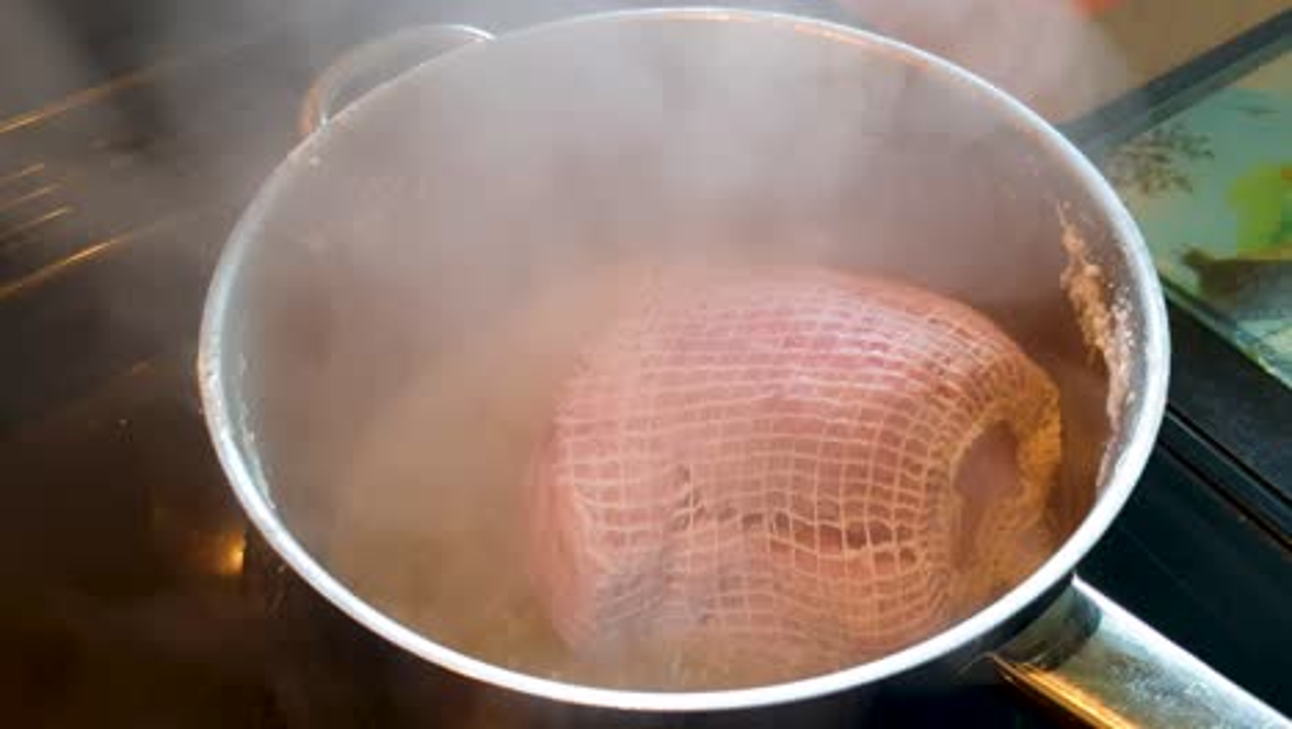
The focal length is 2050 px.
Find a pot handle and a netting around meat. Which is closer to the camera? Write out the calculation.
Pot handle: pixel (379, 67), depth ≈ 67.2 cm
Netting around meat: pixel (785, 470), depth ≈ 57.7 cm
Compare the depths: 57.7 < 67.2
Closer: netting around meat
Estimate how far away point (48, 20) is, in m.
0.67
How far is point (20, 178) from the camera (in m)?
0.68
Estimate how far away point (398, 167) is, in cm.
61.5
